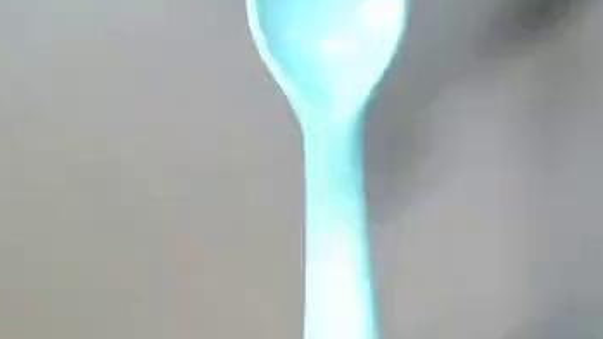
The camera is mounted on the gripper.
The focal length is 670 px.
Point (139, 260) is 0.0 centimetres above the table.
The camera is 18.8 centimetres above the table.
